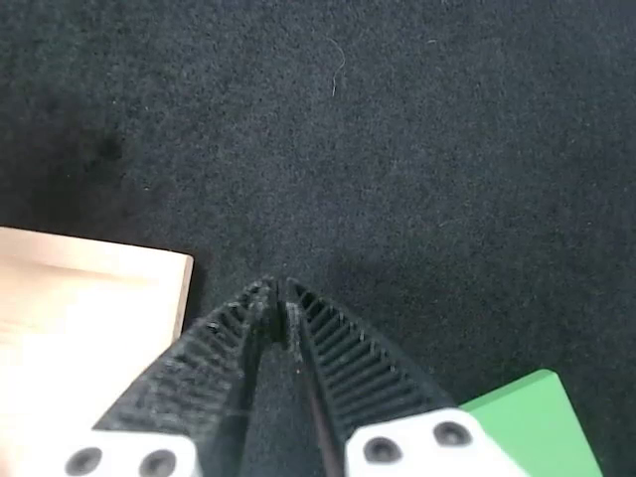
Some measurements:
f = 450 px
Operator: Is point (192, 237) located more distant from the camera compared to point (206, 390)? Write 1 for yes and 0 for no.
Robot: 1
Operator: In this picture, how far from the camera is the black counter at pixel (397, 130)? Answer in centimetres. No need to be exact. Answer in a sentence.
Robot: The camera depth at the black counter at pixel (397, 130) is 16 cm.
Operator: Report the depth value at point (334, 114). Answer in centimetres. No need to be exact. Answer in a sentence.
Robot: The distance from the camera to point (334, 114) comes out to 16 cm.
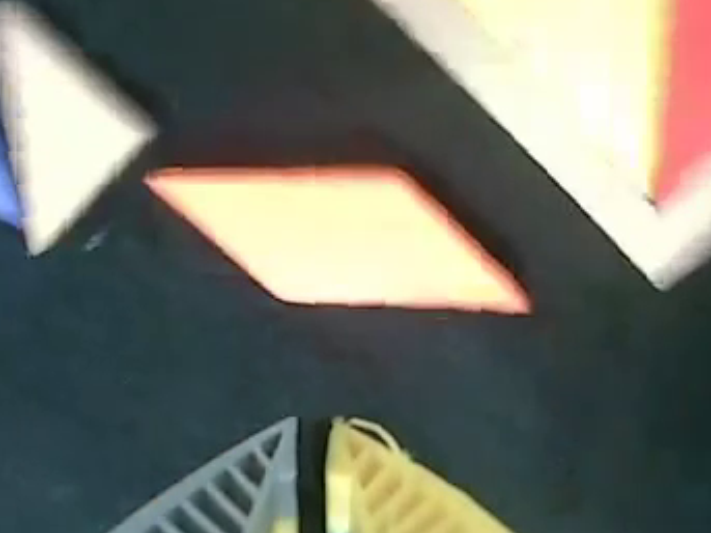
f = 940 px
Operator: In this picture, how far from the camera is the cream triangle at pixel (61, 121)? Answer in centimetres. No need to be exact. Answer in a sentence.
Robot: The camera depth at the cream triangle at pixel (61, 121) is 18 cm.
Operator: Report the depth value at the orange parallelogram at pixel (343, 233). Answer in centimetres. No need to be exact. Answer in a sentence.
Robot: The distance from the camera to the orange parallelogram at pixel (343, 233) comes out to 19 cm.
